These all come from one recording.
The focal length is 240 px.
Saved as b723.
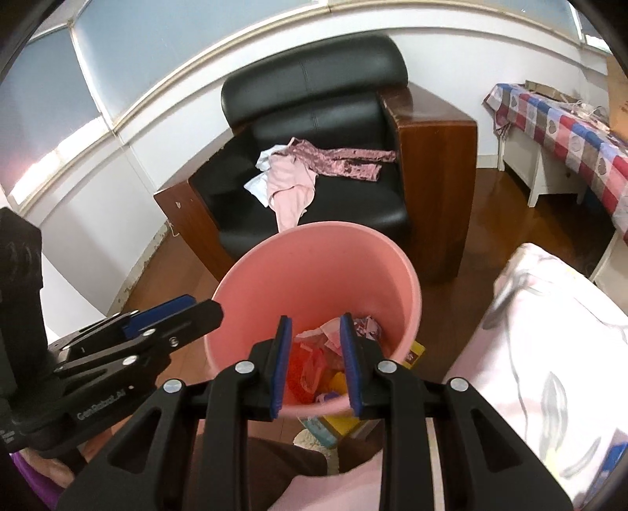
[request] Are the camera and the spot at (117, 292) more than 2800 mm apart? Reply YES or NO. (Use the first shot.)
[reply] NO
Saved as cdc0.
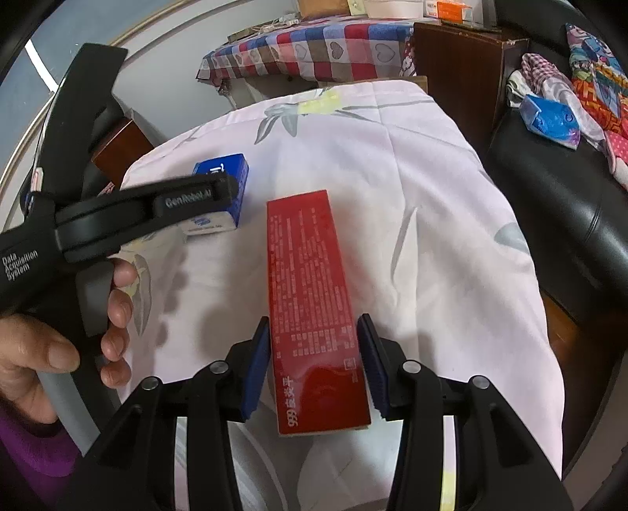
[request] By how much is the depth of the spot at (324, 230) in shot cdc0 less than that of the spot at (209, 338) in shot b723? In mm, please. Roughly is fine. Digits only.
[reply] 89
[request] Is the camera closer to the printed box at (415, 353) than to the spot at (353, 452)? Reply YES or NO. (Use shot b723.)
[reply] YES
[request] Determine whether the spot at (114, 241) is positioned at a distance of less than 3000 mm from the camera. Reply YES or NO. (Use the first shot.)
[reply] YES
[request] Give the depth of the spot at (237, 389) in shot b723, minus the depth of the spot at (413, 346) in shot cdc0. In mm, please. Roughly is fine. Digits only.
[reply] -43
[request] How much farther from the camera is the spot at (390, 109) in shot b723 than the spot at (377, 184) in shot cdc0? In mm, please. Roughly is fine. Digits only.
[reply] 333
